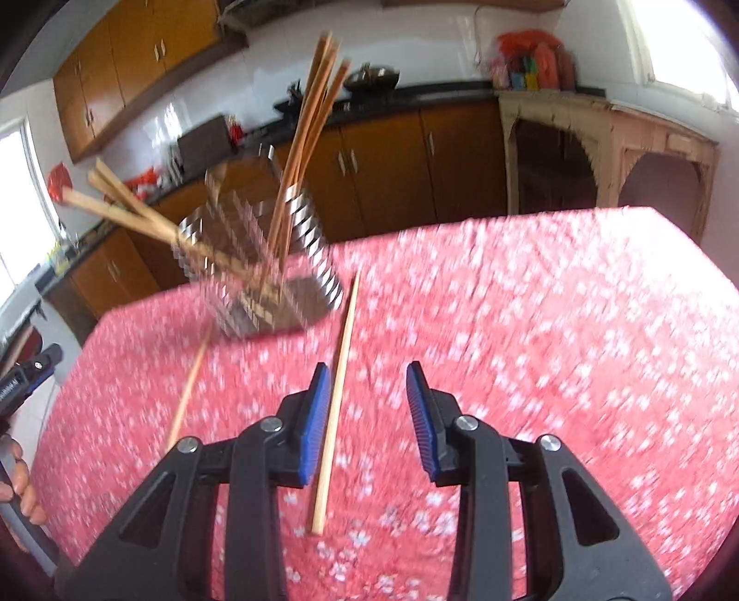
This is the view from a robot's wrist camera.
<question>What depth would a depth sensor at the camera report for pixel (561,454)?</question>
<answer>5.7 cm</answer>
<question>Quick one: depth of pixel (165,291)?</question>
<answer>164.9 cm</answer>
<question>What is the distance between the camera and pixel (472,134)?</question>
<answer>111.3 cm</answer>
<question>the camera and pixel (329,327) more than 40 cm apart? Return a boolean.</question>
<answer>false</answer>
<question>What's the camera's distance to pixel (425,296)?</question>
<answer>27.5 cm</answer>
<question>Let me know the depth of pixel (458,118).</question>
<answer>106.6 cm</answer>
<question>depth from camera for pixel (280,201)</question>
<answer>20.6 cm</answer>
